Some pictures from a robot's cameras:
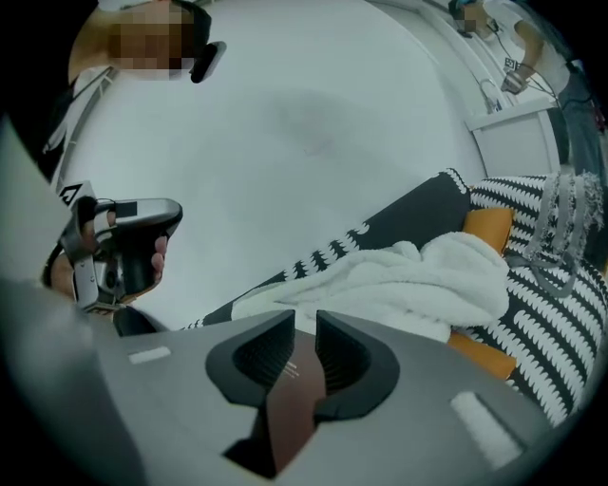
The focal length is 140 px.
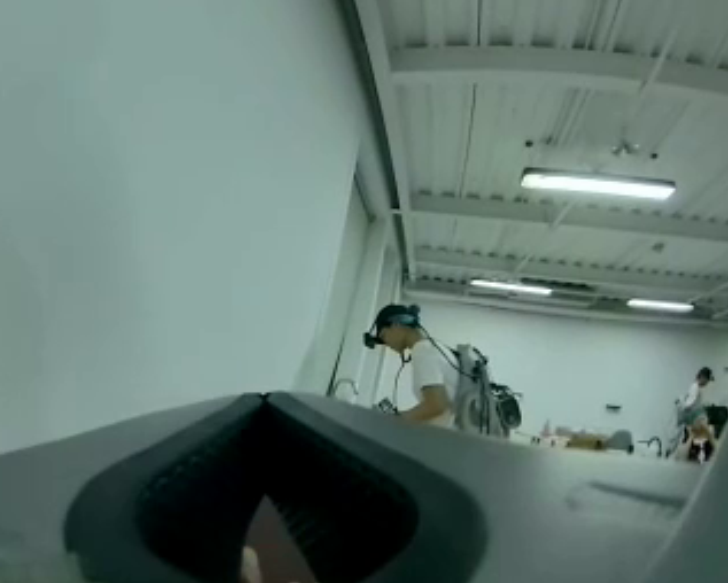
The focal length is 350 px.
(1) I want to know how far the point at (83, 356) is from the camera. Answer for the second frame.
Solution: About 46.7 centimetres
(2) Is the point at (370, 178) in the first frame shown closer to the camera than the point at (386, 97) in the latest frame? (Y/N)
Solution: Y
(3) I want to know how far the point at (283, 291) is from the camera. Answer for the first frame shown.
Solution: About 38.0 centimetres
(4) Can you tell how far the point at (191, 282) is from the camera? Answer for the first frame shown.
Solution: About 48.0 centimetres
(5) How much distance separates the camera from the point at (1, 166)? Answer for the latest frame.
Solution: About 26.8 centimetres
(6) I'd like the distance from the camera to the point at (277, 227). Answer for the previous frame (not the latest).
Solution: About 46.6 centimetres
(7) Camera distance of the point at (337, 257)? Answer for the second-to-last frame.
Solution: About 41.2 centimetres
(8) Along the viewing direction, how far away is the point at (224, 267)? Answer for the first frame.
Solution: About 47.8 centimetres
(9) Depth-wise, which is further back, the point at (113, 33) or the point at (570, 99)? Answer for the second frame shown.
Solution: The point at (570, 99)
